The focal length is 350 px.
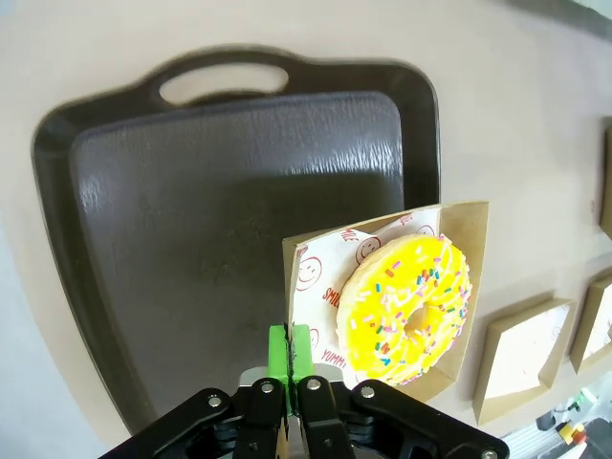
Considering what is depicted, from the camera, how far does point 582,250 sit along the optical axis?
32.9 cm

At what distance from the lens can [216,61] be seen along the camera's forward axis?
190 millimetres

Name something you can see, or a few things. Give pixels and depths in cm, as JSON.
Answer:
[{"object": "box", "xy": [467, 229], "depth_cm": 19.9}, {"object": "yellow donut", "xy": [406, 306], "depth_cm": 17.5}]

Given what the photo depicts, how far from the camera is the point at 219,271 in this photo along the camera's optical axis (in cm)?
25.9

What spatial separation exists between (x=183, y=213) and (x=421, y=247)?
0.165 meters

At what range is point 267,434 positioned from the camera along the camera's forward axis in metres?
0.080

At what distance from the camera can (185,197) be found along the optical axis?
23.9 centimetres

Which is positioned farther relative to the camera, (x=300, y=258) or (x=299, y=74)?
(x=299, y=74)

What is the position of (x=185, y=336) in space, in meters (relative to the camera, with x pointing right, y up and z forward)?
(-0.096, -0.083, 0.270)

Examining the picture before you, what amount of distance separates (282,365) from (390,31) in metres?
0.244

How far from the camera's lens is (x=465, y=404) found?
361mm

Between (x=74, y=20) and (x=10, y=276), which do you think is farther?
(x=10, y=276)

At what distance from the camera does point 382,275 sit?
165mm

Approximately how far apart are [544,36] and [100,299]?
1.588ft

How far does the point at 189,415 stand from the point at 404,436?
6.0cm

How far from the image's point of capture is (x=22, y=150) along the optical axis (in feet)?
0.673

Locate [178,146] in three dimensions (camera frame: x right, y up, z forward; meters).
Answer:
(-0.086, 0.063, 0.228)

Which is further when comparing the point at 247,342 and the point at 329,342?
the point at 247,342
